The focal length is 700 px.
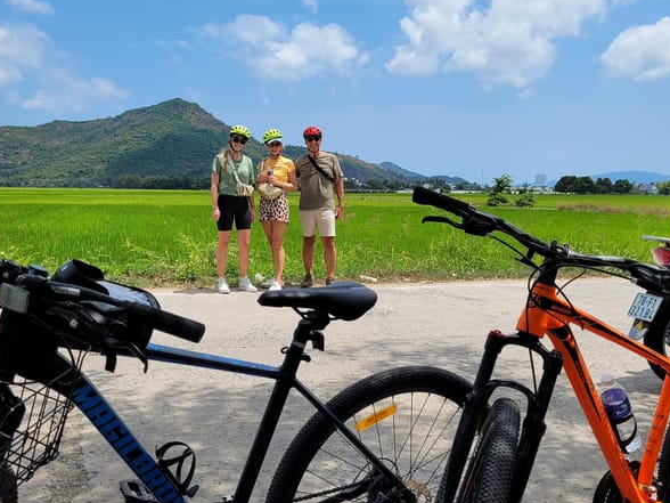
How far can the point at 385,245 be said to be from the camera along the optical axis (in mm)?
13370

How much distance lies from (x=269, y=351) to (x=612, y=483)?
3.47m

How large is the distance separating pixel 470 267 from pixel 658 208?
95.2 feet

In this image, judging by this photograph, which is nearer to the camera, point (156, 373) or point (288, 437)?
point (288, 437)

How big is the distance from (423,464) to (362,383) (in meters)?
0.67

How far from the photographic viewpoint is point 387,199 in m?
43.7

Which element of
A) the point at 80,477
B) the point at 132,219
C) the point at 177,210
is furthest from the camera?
the point at 177,210

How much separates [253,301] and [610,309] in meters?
3.89

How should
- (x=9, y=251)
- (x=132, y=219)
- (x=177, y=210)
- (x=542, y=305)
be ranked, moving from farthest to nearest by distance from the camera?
(x=177, y=210), (x=132, y=219), (x=9, y=251), (x=542, y=305)

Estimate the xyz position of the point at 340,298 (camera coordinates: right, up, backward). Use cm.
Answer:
(1, -13, -195)

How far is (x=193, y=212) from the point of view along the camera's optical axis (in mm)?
24596

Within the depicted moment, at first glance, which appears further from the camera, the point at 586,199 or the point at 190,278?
the point at 586,199

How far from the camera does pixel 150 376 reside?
4.67 meters

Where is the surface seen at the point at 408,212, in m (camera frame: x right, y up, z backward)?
(2.57, 1.37, -24.68)

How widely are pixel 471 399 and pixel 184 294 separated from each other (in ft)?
19.6

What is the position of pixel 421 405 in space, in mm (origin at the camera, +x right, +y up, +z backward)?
(263, -471, -2198)

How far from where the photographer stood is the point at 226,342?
225 inches

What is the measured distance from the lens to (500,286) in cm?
918

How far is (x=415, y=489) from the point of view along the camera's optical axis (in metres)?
2.25

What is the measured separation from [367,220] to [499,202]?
19035 millimetres

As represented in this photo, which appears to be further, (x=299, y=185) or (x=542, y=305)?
(x=299, y=185)

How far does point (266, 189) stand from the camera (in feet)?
26.2

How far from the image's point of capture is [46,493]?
3001 millimetres
